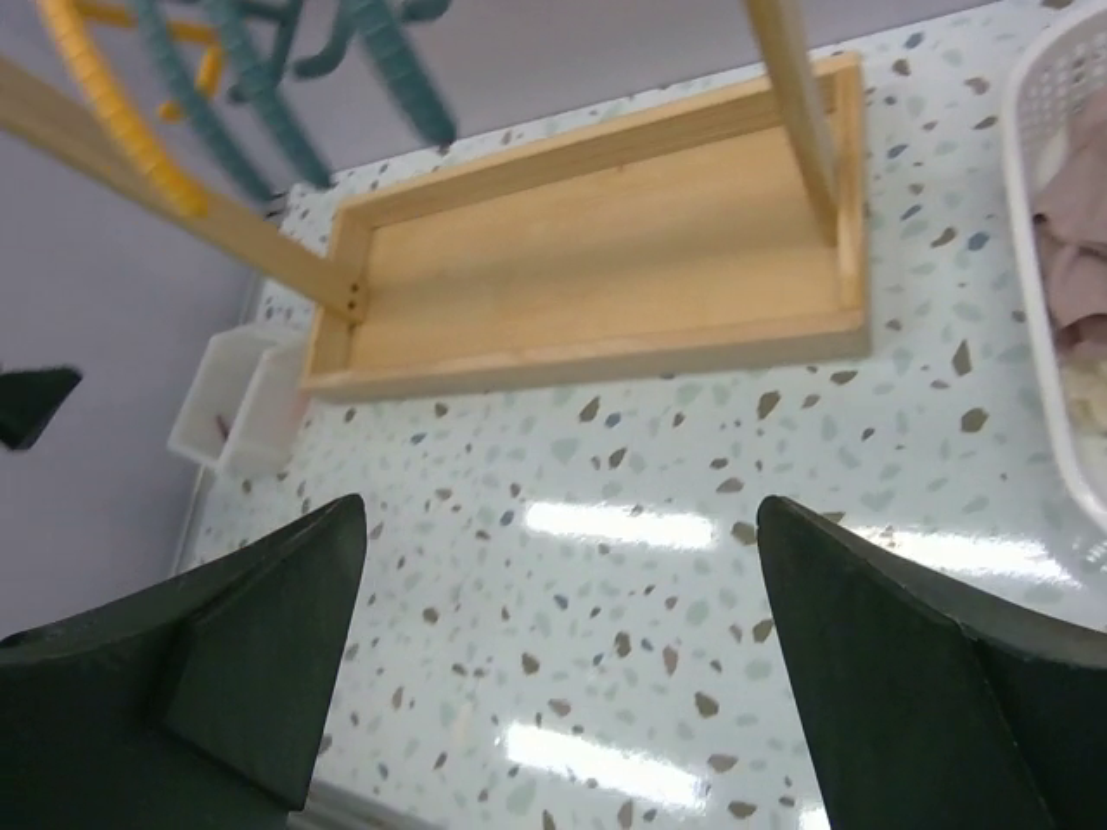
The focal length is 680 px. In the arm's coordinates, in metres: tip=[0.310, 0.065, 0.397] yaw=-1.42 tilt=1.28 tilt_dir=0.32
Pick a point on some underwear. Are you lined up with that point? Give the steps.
Underwear: at (1076, 260)
Where the gripper would land, going straight down: (839, 626)
Gap right in the picture ~ 0.169 m
Gap up in the picture ~ 0.193 m
Picture right, in the arm's axes = (cos(yaw), sin(yaw)) = (cos(-1.42), sin(-1.42)) = (0.150, -0.989)
Picture up, in the arm's axes = (-sin(yaw), cos(yaw)) = (0.989, 0.150)
Move = gap right * picture right + gap up * picture up = 0.169 * (0.150, -0.989) + 0.193 * (0.989, 0.150) = (0.216, -0.138) m
Goal = tip + move = (0.310, 0.065) + (0.216, -0.138) = (0.526, -0.073) m
Distance to move = sqrt(0.216**2 + (-0.138)**2) = 0.256 m
Lined up (within 0.02 m)? 0.256 >= 0.02, so no
